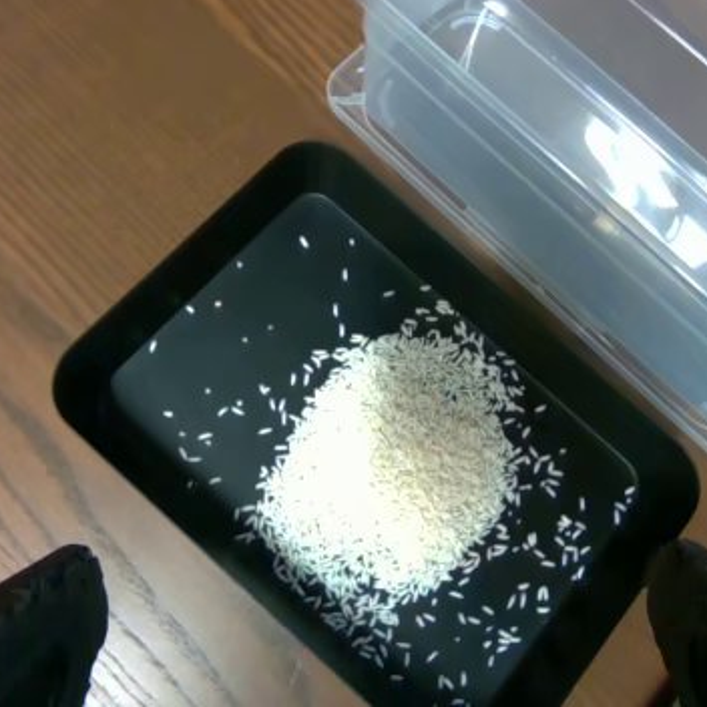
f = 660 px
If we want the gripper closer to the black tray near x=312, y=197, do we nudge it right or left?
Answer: left
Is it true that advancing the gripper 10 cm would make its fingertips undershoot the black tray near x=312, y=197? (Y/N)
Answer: Y.
